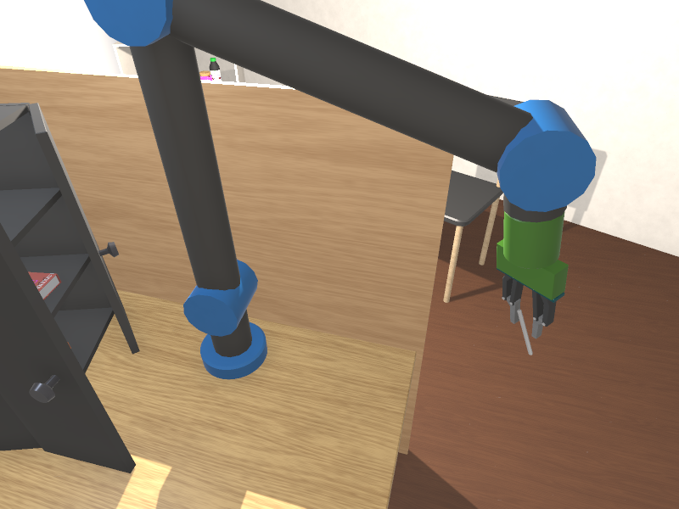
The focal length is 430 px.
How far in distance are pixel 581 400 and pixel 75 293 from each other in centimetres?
169.7

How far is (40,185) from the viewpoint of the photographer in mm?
761

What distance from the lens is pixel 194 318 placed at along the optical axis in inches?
28.43

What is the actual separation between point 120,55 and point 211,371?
1903 millimetres

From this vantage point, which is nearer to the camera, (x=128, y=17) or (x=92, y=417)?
(x=128, y=17)

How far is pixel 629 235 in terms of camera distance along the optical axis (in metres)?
2.450

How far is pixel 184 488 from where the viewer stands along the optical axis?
63.9 cm

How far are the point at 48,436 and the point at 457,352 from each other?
150.3cm

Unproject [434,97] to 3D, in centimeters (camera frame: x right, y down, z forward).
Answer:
(10.0, -16.5, 45.6)

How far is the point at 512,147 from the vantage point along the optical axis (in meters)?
0.449

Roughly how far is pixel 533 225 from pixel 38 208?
750mm

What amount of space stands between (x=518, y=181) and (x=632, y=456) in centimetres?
147.2

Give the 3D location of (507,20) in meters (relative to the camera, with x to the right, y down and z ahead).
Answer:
(0.914, -1.269, 2.347)

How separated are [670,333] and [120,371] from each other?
84.81 inches

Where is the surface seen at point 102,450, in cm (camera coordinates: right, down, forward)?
(-34.5, 28.6, 62.9)

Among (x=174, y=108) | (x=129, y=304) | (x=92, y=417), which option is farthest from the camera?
(x=129, y=304)

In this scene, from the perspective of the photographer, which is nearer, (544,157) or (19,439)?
(544,157)

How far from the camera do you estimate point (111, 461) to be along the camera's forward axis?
0.643 meters

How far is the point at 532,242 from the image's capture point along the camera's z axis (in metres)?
0.529

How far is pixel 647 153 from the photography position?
221.3 centimetres

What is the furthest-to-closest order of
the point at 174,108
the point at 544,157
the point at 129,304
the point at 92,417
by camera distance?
the point at 129,304 > the point at 92,417 > the point at 174,108 > the point at 544,157

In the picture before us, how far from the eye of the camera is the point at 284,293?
1175 millimetres
